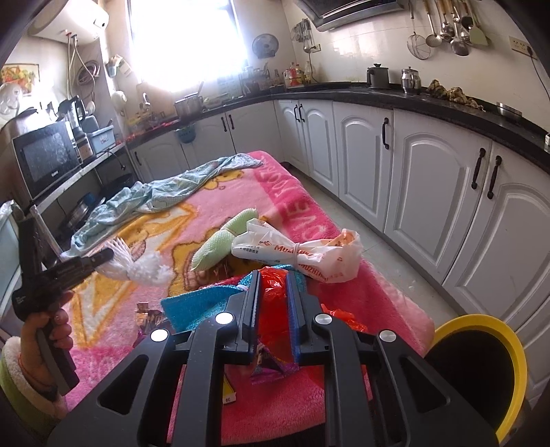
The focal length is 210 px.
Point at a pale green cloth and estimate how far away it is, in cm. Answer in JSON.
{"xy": [216, 247], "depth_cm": 27.6}
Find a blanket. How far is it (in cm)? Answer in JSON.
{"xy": [287, 405], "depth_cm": 15.3}
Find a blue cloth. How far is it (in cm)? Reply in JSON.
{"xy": [155, 196], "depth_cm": 55.5}
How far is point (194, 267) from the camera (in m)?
0.30
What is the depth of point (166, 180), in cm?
65.4
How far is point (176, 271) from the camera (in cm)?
33.9
